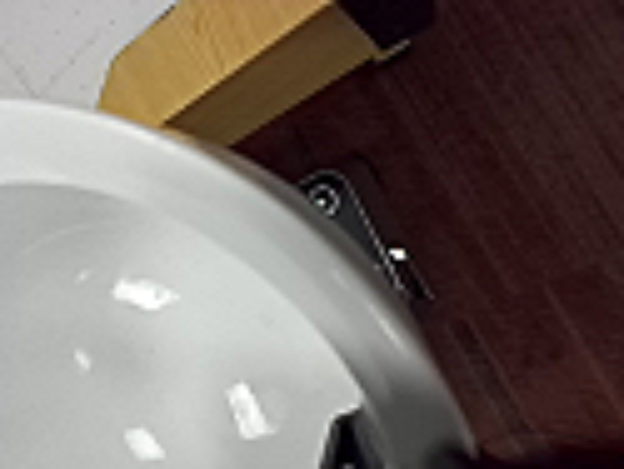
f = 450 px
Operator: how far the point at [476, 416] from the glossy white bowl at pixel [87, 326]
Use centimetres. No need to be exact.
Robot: The point at [476, 416] and the glossy white bowl at pixel [87, 326] are 110 cm apart.
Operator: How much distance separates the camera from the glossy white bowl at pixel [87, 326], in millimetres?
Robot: The range from the camera to the glossy white bowl at pixel [87, 326] is 180 mm.
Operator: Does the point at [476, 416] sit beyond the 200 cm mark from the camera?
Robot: No
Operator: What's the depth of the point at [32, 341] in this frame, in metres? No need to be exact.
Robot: From the lens, the point at [32, 341] is about 0.18 m away.
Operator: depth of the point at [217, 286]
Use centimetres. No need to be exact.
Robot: The point at [217, 286] sits 17 cm from the camera.
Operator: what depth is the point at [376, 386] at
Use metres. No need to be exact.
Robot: The point at [376, 386] sits 0.11 m from the camera.
